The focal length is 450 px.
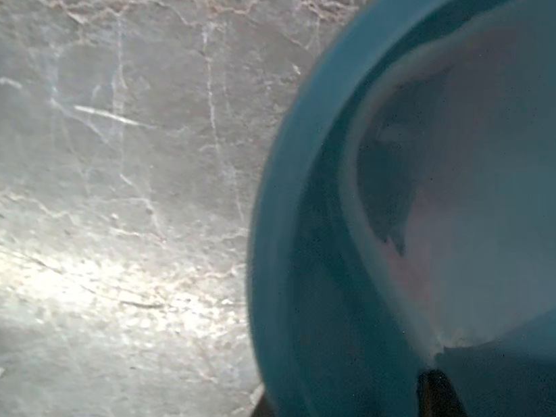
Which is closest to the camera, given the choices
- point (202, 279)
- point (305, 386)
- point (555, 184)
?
point (305, 386)

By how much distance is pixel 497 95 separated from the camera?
0.374 ft

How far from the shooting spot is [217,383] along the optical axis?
154 millimetres

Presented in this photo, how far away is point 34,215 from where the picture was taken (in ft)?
0.460

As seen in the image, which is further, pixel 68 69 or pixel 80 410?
pixel 80 410

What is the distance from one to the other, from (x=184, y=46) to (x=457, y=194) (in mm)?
84

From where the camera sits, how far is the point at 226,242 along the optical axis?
13.9 cm

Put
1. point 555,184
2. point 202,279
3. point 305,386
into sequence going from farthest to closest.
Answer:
point 202,279 > point 555,184 > point 305,386

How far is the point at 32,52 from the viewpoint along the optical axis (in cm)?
12.5

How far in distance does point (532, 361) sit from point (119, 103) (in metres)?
0.141

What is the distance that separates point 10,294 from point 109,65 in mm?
70

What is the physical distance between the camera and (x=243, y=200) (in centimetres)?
13.4

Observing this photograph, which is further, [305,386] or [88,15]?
[88,15]

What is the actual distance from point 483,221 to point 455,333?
3.4 cm

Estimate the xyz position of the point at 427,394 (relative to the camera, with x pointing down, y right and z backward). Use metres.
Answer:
(0.033, 0.029, -0.088)

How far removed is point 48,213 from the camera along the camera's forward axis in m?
0.140

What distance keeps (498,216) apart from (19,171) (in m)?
0.134

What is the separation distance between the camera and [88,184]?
0.136 meters

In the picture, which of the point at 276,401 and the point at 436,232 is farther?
the point at 436,232

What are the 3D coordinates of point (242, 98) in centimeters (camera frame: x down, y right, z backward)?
(-2.8, -0.9, -12.5)

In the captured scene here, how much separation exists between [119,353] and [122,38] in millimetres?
87

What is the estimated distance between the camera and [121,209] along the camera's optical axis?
0.452 ft

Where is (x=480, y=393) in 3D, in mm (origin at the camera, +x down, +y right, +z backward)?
(54, 64, -140)
